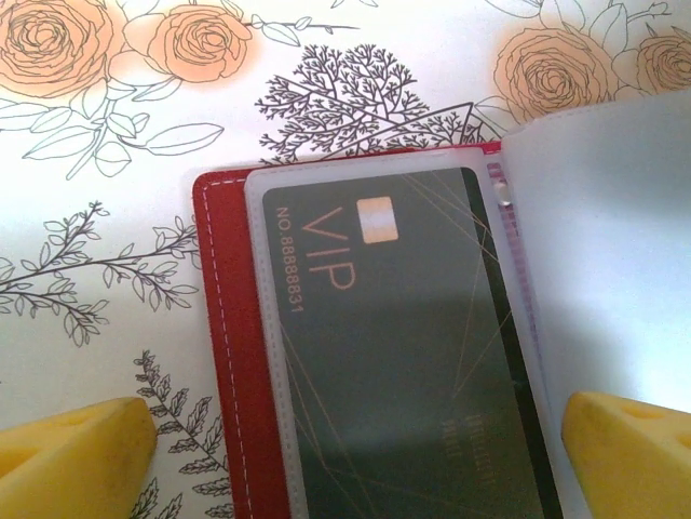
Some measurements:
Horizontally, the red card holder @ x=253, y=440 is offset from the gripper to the left.
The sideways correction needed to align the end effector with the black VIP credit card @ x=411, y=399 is 1.2 centimetres to the right.
